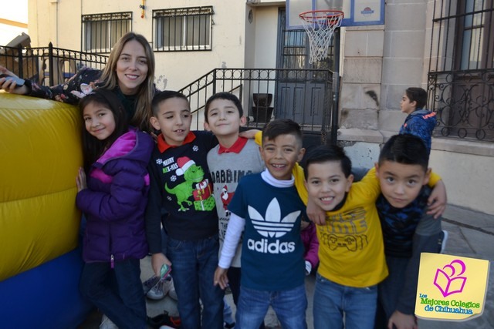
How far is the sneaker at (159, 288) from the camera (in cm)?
307.2
